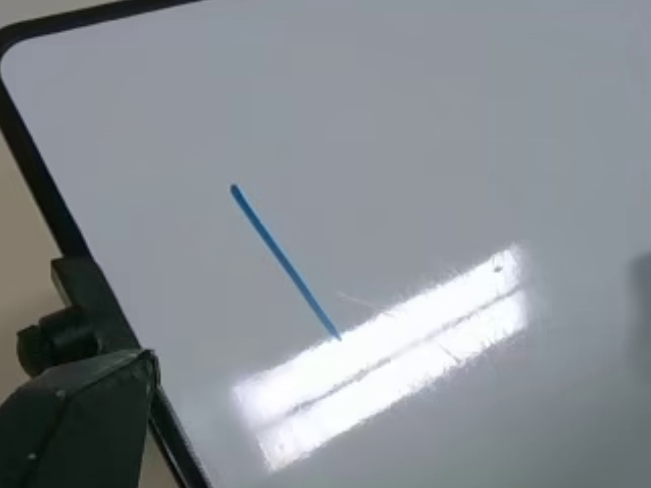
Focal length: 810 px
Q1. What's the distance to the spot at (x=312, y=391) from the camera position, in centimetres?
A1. 17.6 cm

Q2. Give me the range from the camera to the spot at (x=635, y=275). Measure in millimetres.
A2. 218 mm

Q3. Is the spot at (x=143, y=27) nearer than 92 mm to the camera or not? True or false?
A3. False

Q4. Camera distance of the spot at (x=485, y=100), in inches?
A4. 9.1 in

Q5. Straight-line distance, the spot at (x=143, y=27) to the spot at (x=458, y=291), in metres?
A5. 0.102 m

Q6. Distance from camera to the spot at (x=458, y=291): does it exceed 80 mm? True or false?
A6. True

